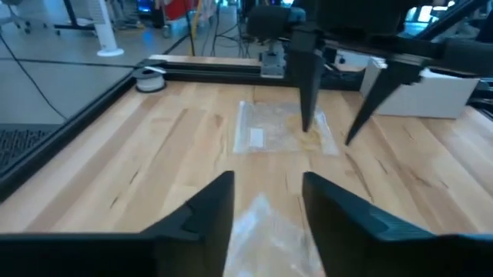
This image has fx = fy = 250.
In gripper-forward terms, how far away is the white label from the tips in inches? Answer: 11.7
